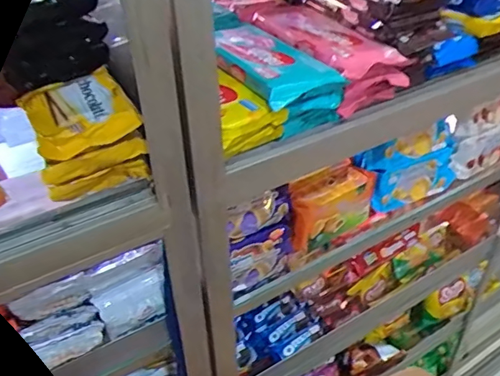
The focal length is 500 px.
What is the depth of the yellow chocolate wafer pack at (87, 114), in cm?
50.4
